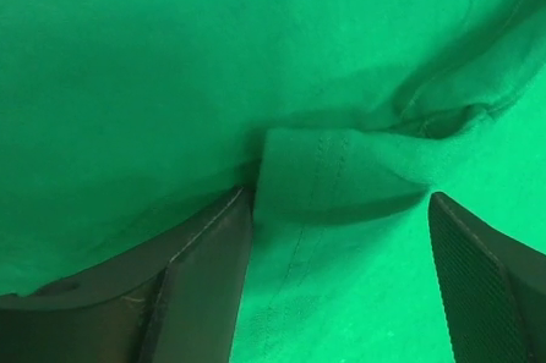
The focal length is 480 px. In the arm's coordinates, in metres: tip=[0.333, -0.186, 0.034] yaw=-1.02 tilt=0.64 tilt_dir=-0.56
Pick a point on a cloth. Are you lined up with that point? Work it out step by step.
Cloth: at (500, 27)
Where the gripper would land if lowered vertically: (315, 178)
Offset right in the picture ≈ 0.079 m
Offset up in the picture ≈ 0.035 m
Picture right, in the arm's axes = (cos(yaw), sin(yaw)) = (cos(-1.02), sin(-1.02)) = (0.523, -0.852)
Picture up, in the arm's axes = (-sin(yaw), cos(yaw)) = (0.852, 0.523)
Move = offset right × picture right + offset up × picture up = 0.079 × (0.523, -0.852) + 0.035 × (0.852, 0.523) = (0.071, -0.049) m
New position = tip + move = (0.333, -0.186) + (0.071, -0.049) = (0.404, -0.235) m
Distance to move = √(0.071² + (-0.049)²) = 0.086 m
Lined up (within 0.02 m)? 0.086 ≥ 0.02, so no
